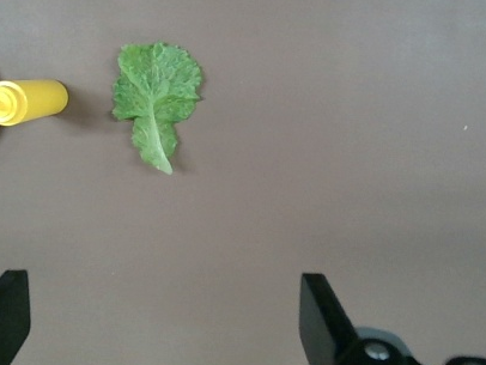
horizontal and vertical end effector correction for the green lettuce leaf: left by 39 millimetres, up by 49 millimetres
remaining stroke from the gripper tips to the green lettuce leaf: 445 millimetres
